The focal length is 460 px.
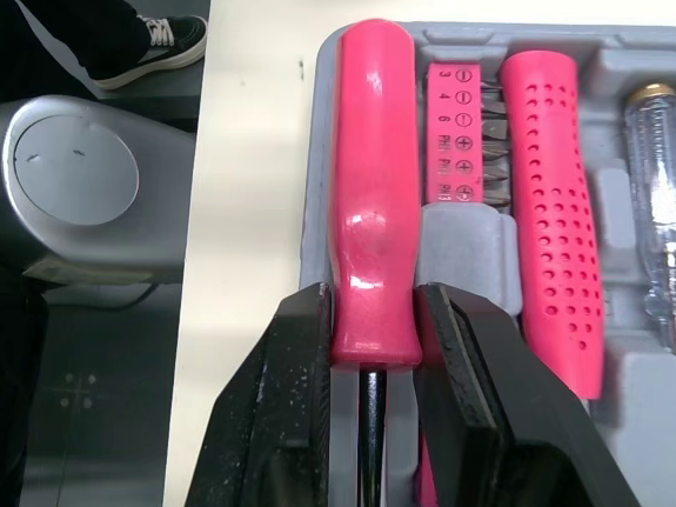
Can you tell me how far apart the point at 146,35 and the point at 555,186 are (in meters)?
0.96

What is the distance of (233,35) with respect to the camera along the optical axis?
168 mm

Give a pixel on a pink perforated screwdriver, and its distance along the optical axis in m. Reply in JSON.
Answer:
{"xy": [554, 199], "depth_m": 0.122}

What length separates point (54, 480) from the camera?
0.79 meters

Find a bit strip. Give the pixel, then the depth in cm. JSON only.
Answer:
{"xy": [466, 140], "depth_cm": 13.2}

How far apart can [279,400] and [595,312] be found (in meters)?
0.09

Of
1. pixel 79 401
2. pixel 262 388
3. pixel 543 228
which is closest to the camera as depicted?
pixel 262 388

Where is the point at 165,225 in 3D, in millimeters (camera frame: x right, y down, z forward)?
(-94, -15, 250)

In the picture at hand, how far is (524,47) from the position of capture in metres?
0.14

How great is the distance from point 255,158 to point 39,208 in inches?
4.65

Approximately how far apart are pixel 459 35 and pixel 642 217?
75 millimetres

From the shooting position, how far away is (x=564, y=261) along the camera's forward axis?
0.12 m

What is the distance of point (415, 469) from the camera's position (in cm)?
10.9

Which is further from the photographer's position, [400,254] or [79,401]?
[79,401]

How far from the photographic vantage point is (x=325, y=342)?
0.08 metres

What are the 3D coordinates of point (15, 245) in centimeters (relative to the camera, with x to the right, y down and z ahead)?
(-14.7, -0.4, 20.8)

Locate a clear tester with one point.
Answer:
[658, 212]

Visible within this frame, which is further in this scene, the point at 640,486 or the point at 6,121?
the point at 6,121

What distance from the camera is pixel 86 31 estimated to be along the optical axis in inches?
31.44

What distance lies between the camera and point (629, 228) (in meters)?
0.13
